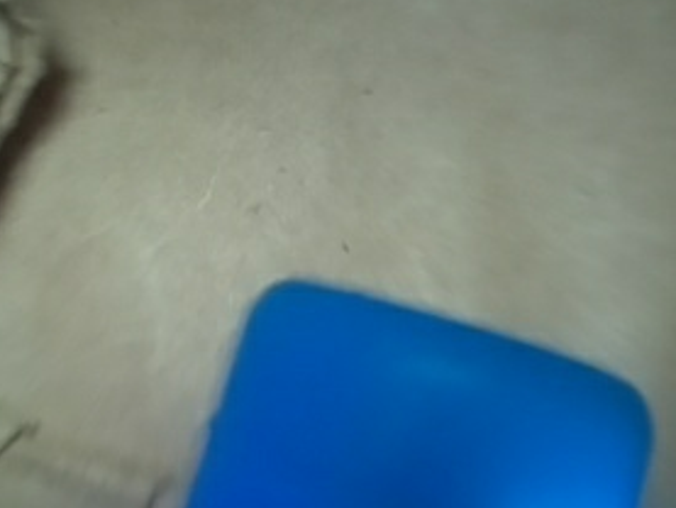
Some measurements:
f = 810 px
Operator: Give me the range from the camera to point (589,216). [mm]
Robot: It's about 88 mm away.
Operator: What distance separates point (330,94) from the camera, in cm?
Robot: It's 8.8 cm away.
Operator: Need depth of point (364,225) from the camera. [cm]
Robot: Roughly 8.6 cm from the viewpoint.
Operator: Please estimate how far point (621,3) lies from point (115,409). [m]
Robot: roughly 0.070 m
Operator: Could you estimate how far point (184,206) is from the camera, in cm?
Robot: Roughly 8.5 cm from the viewpoint.
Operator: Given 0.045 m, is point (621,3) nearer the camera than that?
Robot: No
